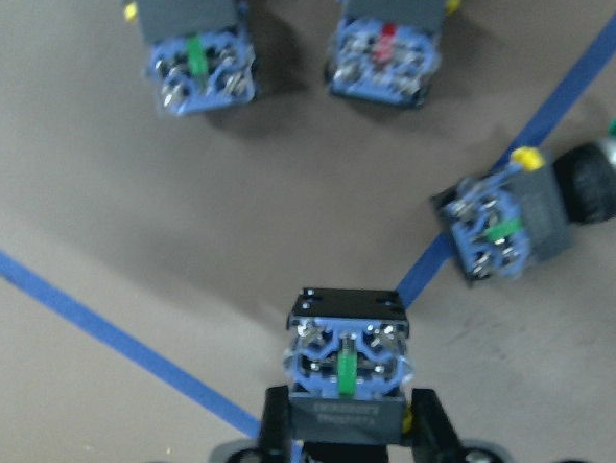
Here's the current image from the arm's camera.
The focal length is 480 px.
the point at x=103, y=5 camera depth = 184 mm.
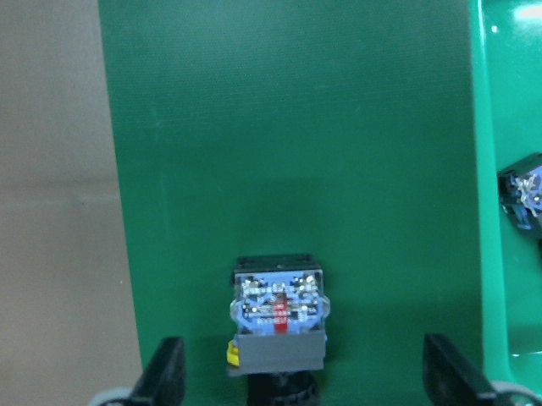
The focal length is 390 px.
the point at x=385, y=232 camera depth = 164 mm.
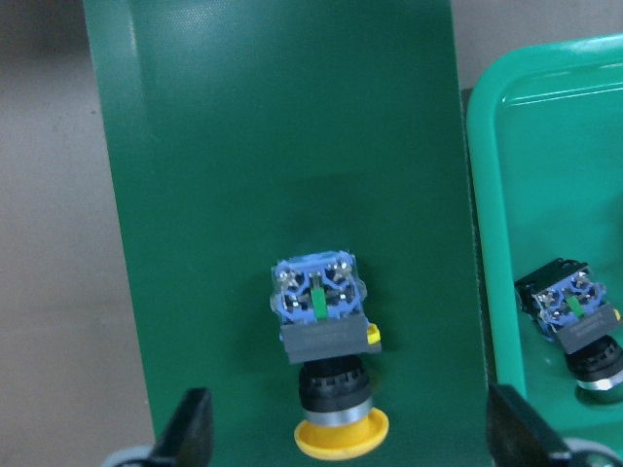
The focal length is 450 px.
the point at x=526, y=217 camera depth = 259 mm.
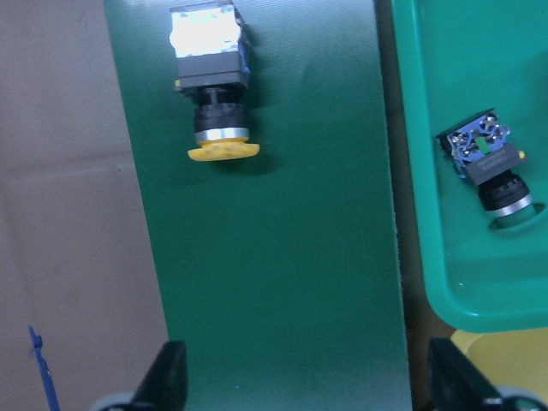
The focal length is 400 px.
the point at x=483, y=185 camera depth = 260 mm.
